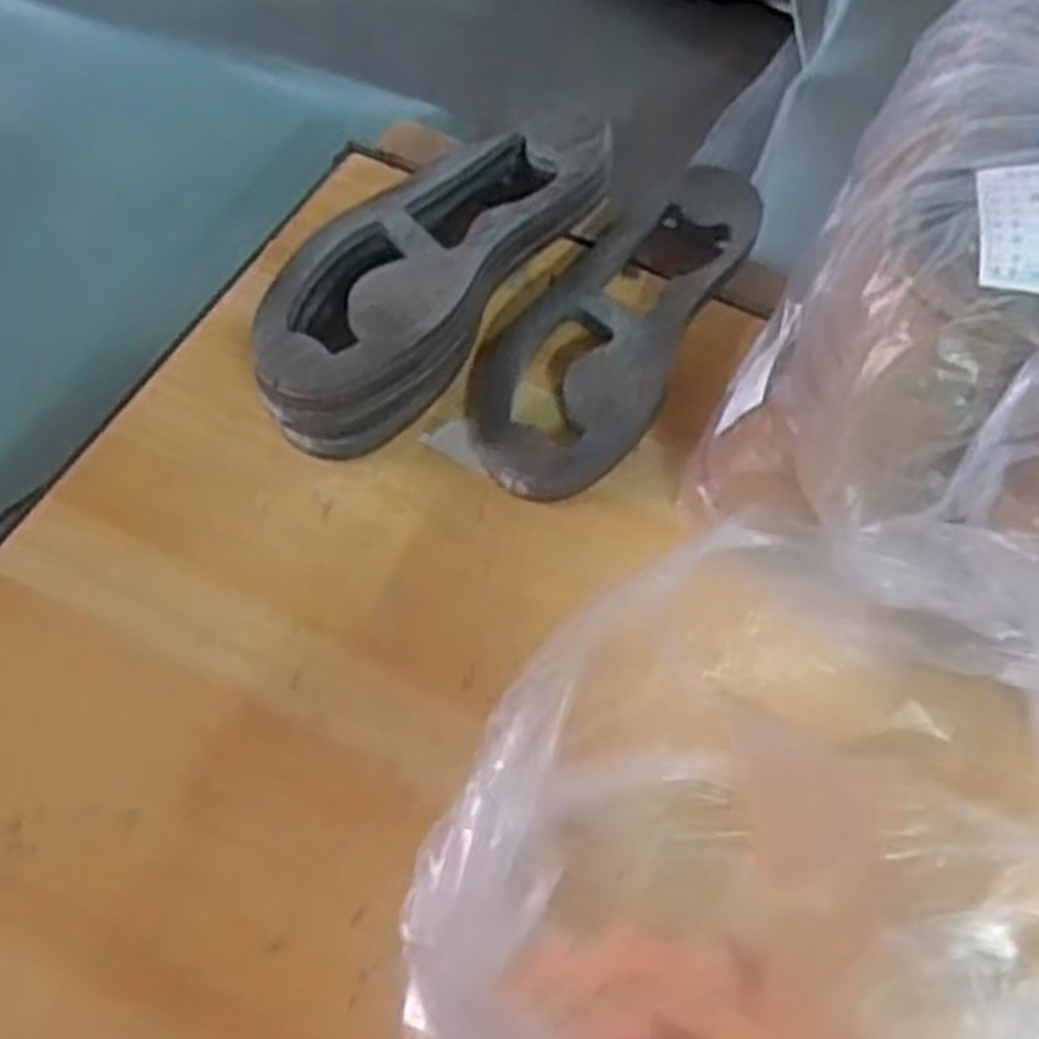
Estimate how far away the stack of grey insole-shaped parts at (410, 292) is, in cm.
70.6
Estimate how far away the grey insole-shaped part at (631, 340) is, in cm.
72.7
